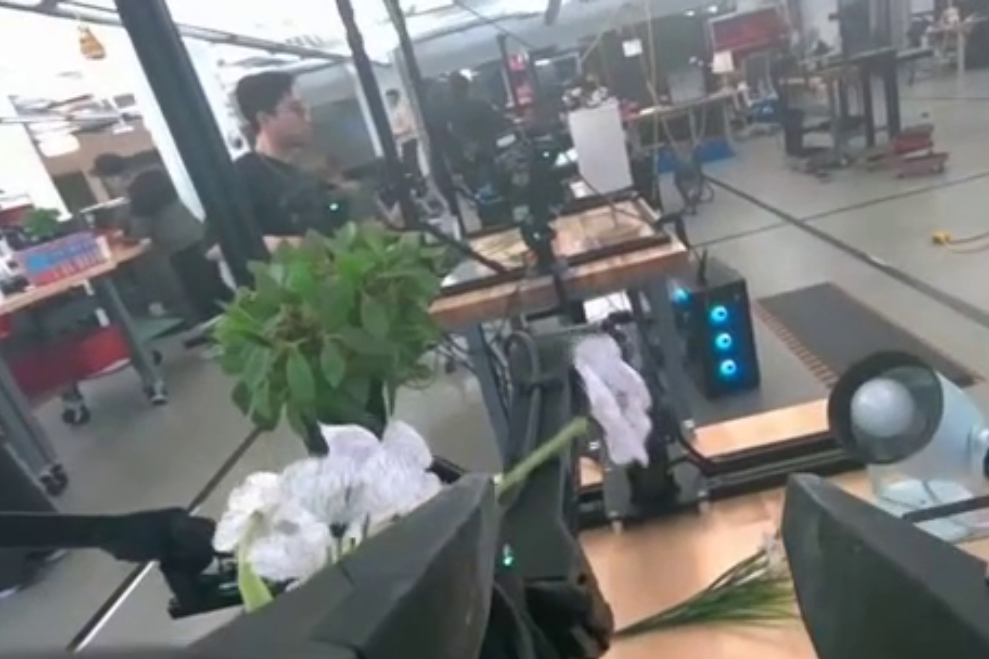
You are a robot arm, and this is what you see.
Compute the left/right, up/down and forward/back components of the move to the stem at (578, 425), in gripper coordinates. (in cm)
You'd move 1.6 cm left, 12.4 cm down and 30.8 cm forward.
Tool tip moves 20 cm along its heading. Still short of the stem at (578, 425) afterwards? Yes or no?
yes
